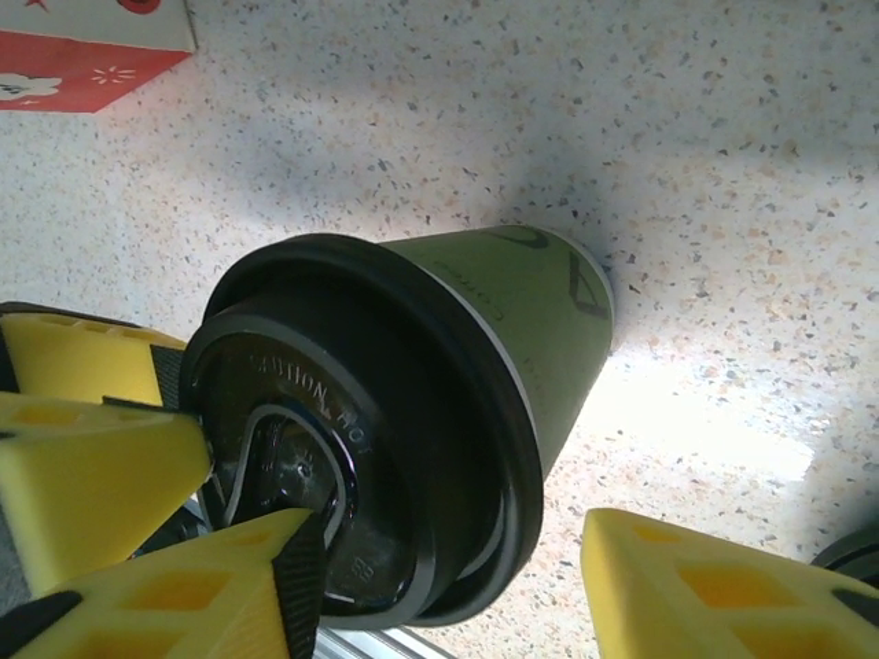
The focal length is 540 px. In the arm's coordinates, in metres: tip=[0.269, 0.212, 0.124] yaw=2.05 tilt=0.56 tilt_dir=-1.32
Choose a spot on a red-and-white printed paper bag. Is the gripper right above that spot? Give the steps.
Red-and-white printed paper bag: at (74, 55)
Going straight down, the gripper lands at: (449, 534)
Offset right in the image ≈ -0.221 m
Offset up in the image ≈ 0.101 m
Image right, in the arm's axes = (cos(yaw), sin(yaw)) = (cos(2.05), sin(2.05)) = (-0.461, 0.887)
Image up, in the arm's axes = (-sin(yaw), cos(yaw)) = (-0.887, -0.461)
Move = offset right × image right + offset up × image up = -0.221 × (-0.461, 0.887) + 0.101 × (-0.887, -0.461) = (0.012, -0.243) m
New position = tip + move = (0.269, 0.212) + (0.012, -0.243) = (0.281, -0.031) m
Distance to move = √(0.012² + (-0.243)²) = 0.243 m
Lined up (within 0.02 m)? 0.243 ≥ 0.02, so no
